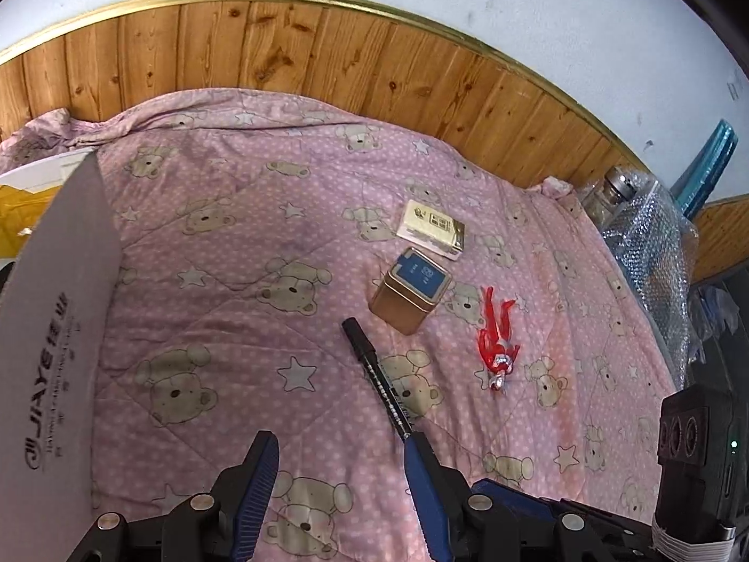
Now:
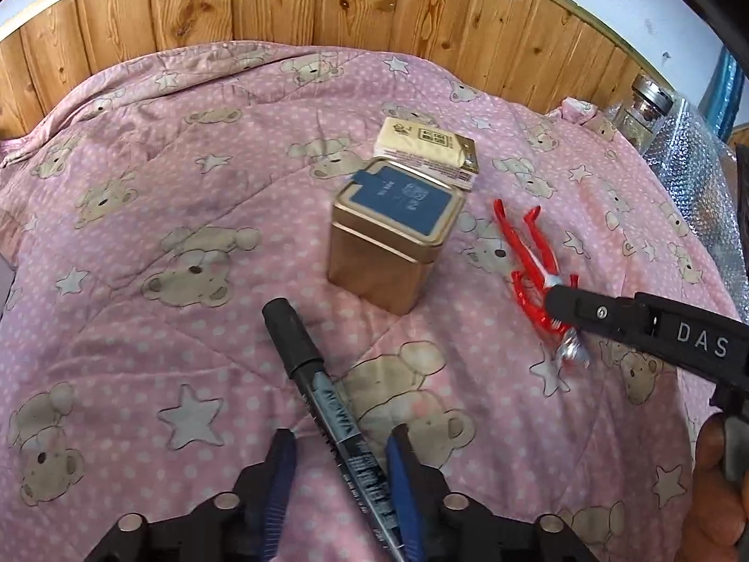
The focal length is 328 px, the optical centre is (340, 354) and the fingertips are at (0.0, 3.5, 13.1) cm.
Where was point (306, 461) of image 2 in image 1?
[361, 402]
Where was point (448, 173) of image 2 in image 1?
[443, 249]
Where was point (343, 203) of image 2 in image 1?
[392, 274]
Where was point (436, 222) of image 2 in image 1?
[436, 290]
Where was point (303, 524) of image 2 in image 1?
[357, 435]
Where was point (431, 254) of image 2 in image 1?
[431, 308]
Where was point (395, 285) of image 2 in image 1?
[408, 320]
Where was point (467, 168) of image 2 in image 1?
[456, 248]
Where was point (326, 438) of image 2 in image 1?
[377, 393]
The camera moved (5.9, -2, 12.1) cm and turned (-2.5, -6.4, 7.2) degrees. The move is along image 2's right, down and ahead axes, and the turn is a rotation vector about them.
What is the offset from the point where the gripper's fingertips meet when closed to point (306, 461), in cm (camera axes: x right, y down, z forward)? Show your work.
In image 1: (361, 402)
Lens distortion: small
With the camera's turn undone = (361, 402) rotated by (2.5, 6.4, -7.2) degrees = (403, 383)
Parallax in x = 403 - 306 = 97 px
Pixels from centre = 403 - 340 = 63 px
Depth = (focal length * move right - pixels from centre * move ahead) / parallax = (328 * 5.9 - 63 * 12.1) / 97 = (1935.2 - 762.3) / 97 = 1172.9 / 97 = 12.1 cm
Right of the camera ~ -1.3 cm
Down from the camera ~ 4.2 cm
From the fingertips = (right, down, depth) - fingertips = (-1.3, 4.2, 12.1) - (0.0, 3.5, 13.1) = (-1.3, 0.7, -1.0) cm
Is that point where the fingertips would close? yes
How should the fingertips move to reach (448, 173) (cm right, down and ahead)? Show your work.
In image 1: (443, 249)
Lens distortion: too large to triangulate
Estimated depth ~ 19.7 cm
Right of the camera ~ 7.6 cm
Down from the camera ~ -12.7 cm
From the fingertips = (right, down, depth) - fingertips = (7.6, -12.7, 19.7) - (0.0, 3.5, 13.1) = (7.6, -16.2, 6.6) cm
Is that point where the fingertips would close? no
